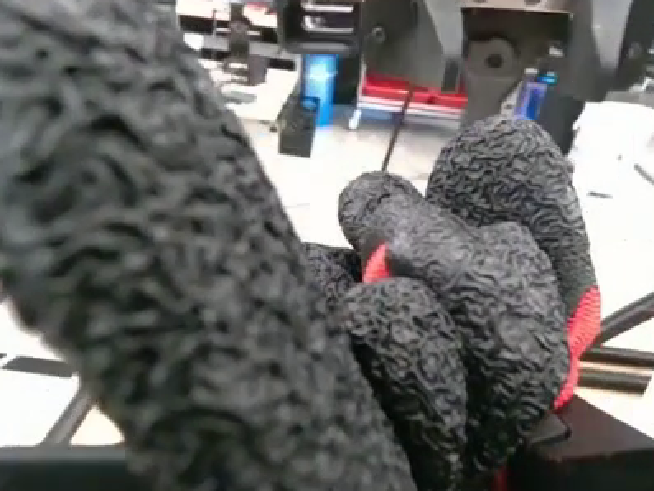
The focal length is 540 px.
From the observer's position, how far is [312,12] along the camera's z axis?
226 millimetres

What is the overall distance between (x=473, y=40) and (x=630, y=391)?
0.62 m

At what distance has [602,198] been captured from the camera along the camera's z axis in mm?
3593

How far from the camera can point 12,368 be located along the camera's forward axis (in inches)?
70.18

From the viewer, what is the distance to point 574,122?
12.451ft

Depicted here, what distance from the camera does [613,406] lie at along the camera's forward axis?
0.63 m

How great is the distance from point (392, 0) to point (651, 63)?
0.11 meters

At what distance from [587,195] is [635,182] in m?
0.63

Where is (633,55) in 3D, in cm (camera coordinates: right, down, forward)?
(11.0, -6.8, 18.3)

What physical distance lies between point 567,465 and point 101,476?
0.133 ft

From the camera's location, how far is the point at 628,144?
3492 mm

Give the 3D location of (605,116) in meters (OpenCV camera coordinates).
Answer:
(1.876, -0.873, 3.455)

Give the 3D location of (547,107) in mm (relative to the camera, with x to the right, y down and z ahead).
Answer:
(1603, -1000, 3762)

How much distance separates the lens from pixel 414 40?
18.4 centimetres

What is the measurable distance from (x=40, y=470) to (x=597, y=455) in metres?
0.04

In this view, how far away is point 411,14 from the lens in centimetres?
18.9

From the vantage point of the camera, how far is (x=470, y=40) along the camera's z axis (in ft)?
0.69
